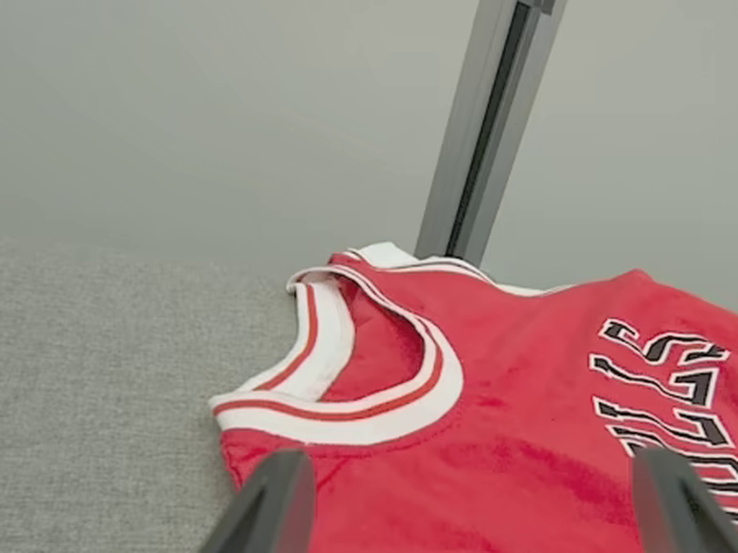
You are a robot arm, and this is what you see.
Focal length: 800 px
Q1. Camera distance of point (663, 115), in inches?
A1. 28 in.

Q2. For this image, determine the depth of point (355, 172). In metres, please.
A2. 0.71 m.

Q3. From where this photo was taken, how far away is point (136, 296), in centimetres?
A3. 34 cm.

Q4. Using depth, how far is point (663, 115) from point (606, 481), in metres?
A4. 0.54 m.

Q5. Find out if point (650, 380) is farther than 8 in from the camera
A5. Yes.

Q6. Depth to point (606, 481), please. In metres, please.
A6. 0.25 m.

